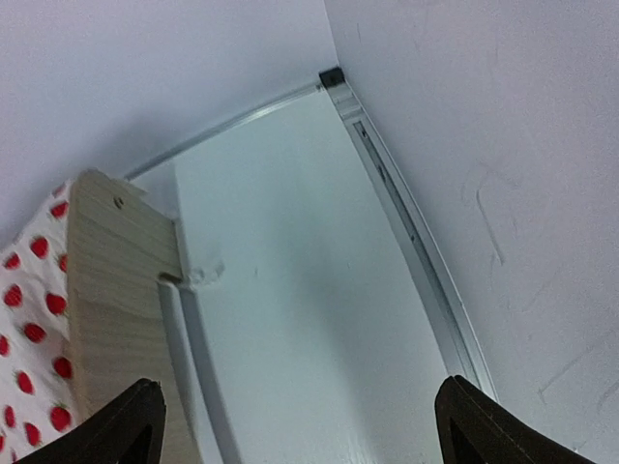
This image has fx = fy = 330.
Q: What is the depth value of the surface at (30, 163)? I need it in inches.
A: 14.6
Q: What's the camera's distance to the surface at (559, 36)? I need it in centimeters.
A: 7.2
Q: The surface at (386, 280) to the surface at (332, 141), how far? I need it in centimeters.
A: 16.2
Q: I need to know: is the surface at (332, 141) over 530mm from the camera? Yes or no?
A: No.
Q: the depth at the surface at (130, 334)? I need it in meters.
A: 0.221
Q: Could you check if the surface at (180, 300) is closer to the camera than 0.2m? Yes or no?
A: No.
